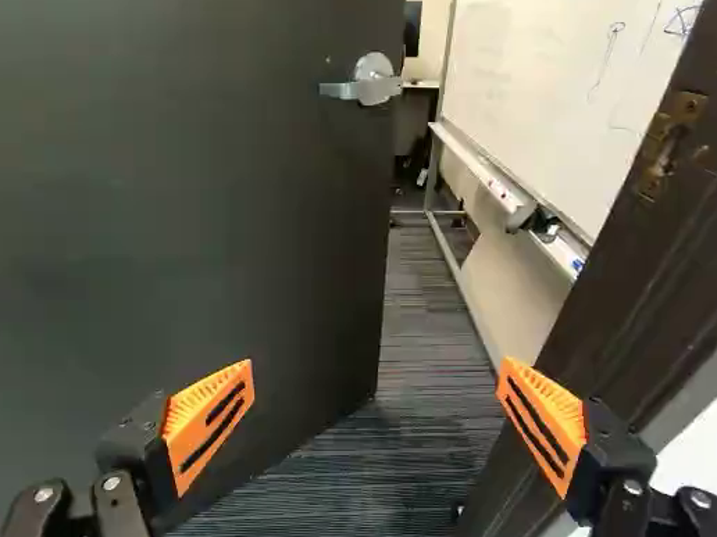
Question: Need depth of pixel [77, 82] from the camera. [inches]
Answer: 16.3 inches.

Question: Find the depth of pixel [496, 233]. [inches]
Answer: 59.6 inches.

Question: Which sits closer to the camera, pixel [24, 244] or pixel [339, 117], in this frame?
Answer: Pixel [24, 244].

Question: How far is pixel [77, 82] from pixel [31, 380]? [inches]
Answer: 17.9 inches.

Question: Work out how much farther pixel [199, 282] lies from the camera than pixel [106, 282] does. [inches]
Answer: 3.4 inches.

